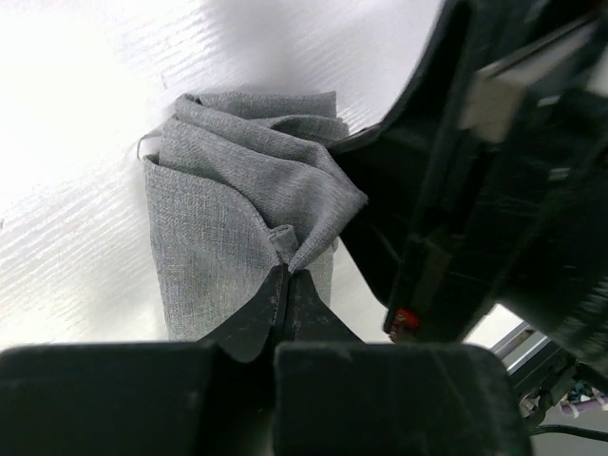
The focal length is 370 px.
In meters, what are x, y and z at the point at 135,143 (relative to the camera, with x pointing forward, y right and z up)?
(0.157, -0.073, 0.038)

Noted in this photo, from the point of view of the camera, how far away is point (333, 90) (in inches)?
7.20

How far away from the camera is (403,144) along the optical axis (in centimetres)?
9.8

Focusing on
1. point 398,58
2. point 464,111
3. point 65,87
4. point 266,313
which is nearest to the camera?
point 464,111

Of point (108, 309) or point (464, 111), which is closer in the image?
point (464, 111)

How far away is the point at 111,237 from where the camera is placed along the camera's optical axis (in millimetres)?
166

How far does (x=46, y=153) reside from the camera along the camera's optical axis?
5.75 inches

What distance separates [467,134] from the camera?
0.07 metres

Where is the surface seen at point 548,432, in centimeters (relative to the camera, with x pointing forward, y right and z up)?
(39.4, 25.9, -21.4)

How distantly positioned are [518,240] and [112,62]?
155 millimetres

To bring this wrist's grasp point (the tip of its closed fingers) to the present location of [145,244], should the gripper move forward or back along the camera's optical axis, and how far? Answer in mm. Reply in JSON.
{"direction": "forward", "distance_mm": 23}

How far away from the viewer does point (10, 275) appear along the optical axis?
155mm

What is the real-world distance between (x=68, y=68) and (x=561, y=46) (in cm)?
15.8

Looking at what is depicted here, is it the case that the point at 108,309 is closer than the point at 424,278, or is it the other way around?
the point at 424,278

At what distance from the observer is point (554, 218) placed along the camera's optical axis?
0.07 meters

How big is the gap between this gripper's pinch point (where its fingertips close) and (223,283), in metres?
0.04

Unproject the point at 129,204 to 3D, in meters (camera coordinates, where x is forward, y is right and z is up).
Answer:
(0.164, -0.079, 0.013)

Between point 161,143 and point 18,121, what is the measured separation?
52mm

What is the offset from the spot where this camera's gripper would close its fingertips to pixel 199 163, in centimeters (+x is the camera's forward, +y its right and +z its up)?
(0.3, -3.8, 4.5)

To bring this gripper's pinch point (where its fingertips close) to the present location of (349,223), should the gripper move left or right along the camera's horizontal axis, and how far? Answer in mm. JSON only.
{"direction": "right", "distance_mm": 22}

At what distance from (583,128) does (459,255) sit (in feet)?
0.11

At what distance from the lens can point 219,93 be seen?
0.16 metres

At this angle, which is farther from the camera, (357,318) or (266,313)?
(357,318)

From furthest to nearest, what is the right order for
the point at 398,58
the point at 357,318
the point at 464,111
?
1. the point at 357,318
2. the point at 398,58
3. the point at 464,111

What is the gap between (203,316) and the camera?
17.8 centimetres

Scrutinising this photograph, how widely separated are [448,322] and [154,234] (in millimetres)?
129

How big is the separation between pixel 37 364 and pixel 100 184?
0.14 metres
